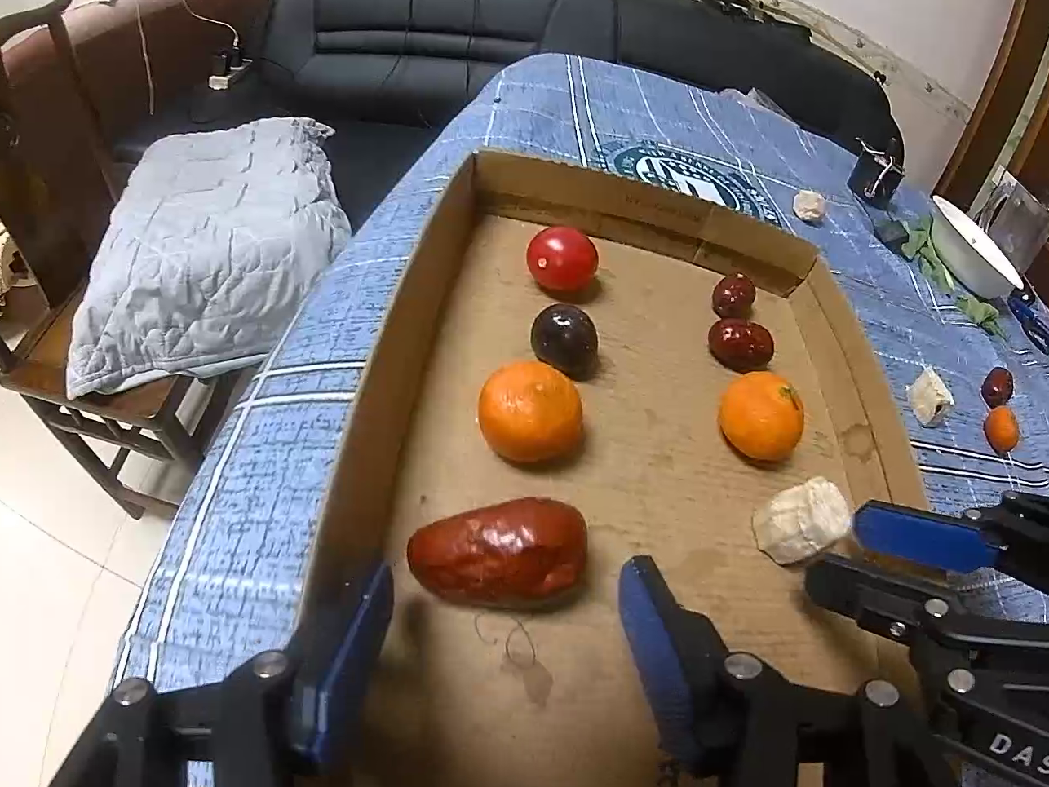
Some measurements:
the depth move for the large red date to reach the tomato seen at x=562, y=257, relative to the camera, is farther
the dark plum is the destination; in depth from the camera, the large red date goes farther
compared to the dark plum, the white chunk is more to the right in this shot.
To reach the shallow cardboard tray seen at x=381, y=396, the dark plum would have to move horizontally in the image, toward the left.
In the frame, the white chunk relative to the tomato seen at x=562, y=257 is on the right.
